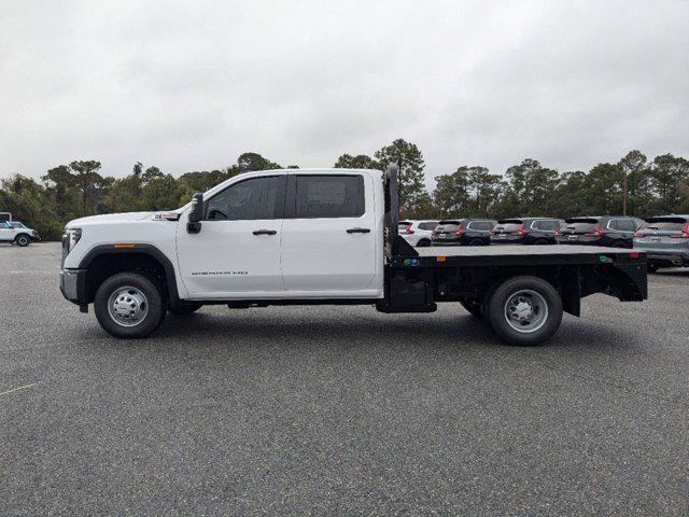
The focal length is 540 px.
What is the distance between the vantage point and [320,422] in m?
3.85

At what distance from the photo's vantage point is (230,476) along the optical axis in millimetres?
3049

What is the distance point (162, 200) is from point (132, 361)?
210ft

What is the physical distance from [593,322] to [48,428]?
6886 mm

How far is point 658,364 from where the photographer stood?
5.35m

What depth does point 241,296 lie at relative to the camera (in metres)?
6.27

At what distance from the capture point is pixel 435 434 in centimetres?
362

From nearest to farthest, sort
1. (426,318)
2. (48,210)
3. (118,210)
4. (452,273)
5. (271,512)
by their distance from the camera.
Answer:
(271,512) < (452,273) < (426,318) < (48,210) < (118,210)

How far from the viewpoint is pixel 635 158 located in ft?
230

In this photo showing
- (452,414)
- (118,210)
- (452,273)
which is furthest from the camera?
(118,210)

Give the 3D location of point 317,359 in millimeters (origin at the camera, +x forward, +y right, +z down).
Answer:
(5605, -286, 1048)

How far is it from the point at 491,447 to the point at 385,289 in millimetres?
3091

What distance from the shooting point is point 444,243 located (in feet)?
88.3

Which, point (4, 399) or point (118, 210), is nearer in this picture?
point (4, 399)

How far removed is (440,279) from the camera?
6.46m

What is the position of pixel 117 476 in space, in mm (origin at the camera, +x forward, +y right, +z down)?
(3049, -1283, 1235)

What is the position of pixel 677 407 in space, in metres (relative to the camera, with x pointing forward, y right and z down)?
(4.12, 2.55, 1.14)

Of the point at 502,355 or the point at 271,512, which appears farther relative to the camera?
the point at 502,355

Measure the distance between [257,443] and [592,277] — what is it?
15.5 ft

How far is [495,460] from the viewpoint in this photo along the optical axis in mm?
3240

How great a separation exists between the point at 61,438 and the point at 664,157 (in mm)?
78190

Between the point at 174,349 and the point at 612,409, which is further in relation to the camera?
the point at 174,349

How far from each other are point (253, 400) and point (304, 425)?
0.71 metres
